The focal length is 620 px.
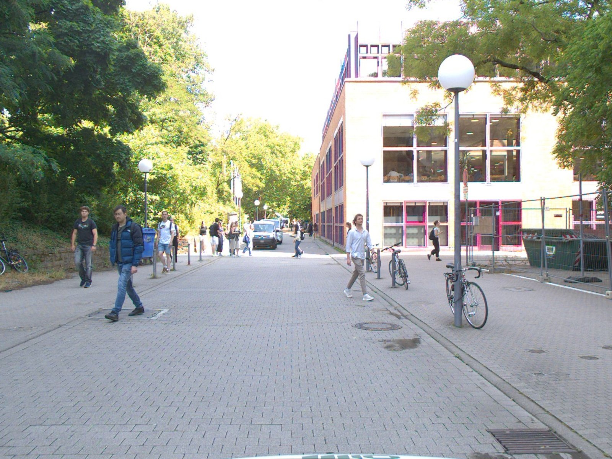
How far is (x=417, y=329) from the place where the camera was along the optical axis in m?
9.57

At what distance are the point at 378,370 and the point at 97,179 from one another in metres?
17.5

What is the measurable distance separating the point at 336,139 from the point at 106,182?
887 inches

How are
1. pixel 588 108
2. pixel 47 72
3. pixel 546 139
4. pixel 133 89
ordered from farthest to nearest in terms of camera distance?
pixel 546 139, pixel 133 89, pixel 47 72, pixel 588 108

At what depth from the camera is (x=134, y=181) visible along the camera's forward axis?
32.7 meters

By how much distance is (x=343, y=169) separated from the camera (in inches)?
1571

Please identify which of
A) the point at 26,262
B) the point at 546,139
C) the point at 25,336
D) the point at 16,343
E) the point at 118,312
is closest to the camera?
the point at 16,343

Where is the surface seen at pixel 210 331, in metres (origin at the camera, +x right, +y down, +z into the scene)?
(-1.42, 1.45, 9.22)

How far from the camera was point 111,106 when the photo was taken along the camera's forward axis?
20982 millimetres

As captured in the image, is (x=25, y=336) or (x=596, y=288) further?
(x=596, y=288)

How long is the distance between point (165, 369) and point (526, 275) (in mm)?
12902

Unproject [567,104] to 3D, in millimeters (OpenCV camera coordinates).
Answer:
(5400, -2464, 12640)

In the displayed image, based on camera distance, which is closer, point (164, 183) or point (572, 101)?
point (572, 101)

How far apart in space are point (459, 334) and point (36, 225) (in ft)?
51.3

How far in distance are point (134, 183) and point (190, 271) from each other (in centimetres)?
1293

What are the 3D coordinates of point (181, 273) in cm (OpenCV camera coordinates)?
(-408, 137, 2043)

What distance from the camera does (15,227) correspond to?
19110mm

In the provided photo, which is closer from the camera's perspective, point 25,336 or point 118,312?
point 25,336

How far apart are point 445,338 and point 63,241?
15050 mm

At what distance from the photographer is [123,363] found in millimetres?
7079

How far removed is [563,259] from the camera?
18.8 metres

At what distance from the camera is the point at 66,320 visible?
394 inches

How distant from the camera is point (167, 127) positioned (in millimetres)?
43582
